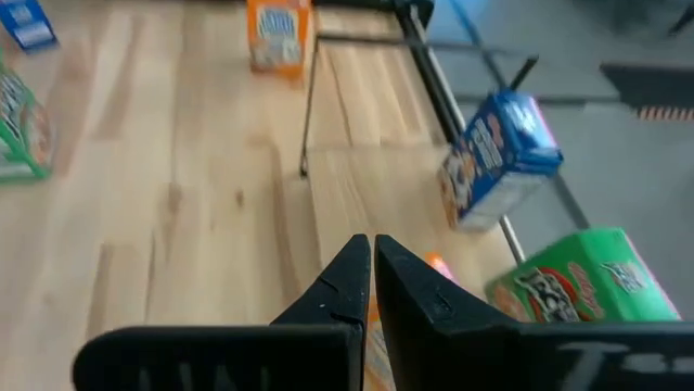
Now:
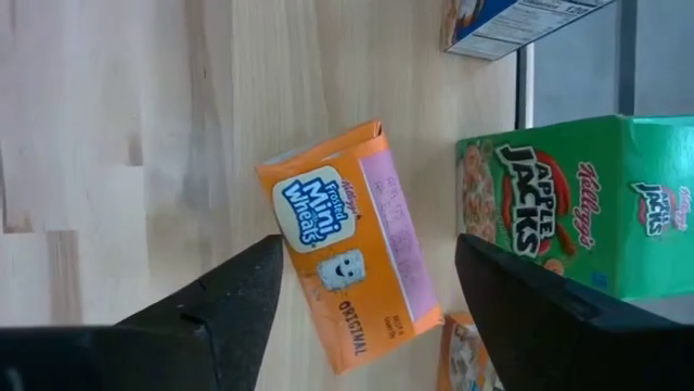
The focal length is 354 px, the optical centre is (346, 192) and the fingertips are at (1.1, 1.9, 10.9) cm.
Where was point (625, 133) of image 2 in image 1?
[582, 239]
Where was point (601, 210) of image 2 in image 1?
[595, 288]
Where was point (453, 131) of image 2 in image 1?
[479, 280]
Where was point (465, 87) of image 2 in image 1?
[476, 251]
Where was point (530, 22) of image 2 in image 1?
[501, 201]
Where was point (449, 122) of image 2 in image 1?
[474, 275]
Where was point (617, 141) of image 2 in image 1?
[581, 244]
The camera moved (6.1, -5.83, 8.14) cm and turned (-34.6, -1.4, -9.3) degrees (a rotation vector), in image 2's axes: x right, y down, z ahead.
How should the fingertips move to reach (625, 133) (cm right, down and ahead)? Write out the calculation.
Match in image 1: (582, 239)
Lens distortion: small
Without the rotation = (582, 239) rotated by (34.6, 1.4, 9.3) degrees = (620, 57)
Parallax in y = 57 - 133 = -76 px
Pixels from centre = 57 - 192 = -135 px
Depth = (focal length × move down - pixels from centre × move ahead) / parallax = (354 × (-5.83) - (-135) × 8.14) / (-76) = (-2063.82 - (-1098.9)) / (-76) = -964.92 / (-76) = 12.7 cm
Right of the camera ≈ 10.2 cm
Down from the camera ≈ -2.1 cm
Offset = (right, down, depth) - fingertips = (10.2, -2.1, 12.7) - (1.1, 1.9, 10.9) = (9.1, -4.0, 1.8) cm
Would the fingertips close on that exact spot? no
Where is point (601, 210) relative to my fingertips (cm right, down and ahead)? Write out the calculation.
Match in image 1: (595, 288)
Lens distortion: small
Without the rotation = (595, 288) rotated by (34.6, 1.4, 9.3) degrees = (604, 110)
Parallax in y = 110 - 210 = -100 px
Pixels from centre = 110 - 192 = -82 px
Depth = (focal length × move down - pixels from centre × move ahead) / parallax = (354 × (-5.83) - (-82) × 8.14) / (-100) = (-2063.82 - (-667.48)) / (-100) = -1396.34 / (-100) = 14.0 cm
Right of the camera ≈ 10.3 cm
Down from the camera ≈ 0.7 cm
Offset = (right, down, depth) - fingertips = (10.3, 0.7, 14.0) - (1.1, 1.9, 10.9) = (9.2, -1.2, 3.1) cm
Would the fingertips close on that exact spot? no
